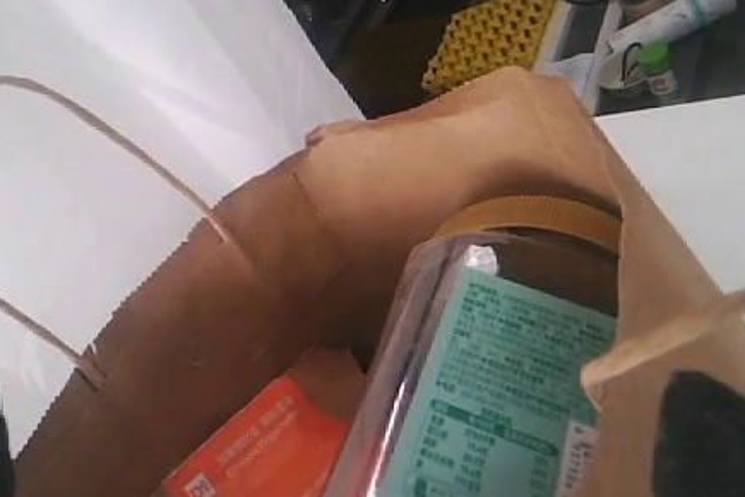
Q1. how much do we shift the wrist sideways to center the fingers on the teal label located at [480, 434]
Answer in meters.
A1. right: 0.037

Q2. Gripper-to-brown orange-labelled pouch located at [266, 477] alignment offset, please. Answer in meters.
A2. left: 0.022; down: 0.128

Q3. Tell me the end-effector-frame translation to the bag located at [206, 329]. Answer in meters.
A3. left: 0.045; down: 0.080; forward: 0.175

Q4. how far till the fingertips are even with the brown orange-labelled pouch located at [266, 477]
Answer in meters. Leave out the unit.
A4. 0.153

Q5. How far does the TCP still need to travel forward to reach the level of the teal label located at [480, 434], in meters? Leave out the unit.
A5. 0.072

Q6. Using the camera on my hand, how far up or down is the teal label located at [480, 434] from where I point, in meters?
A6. down: 0.051

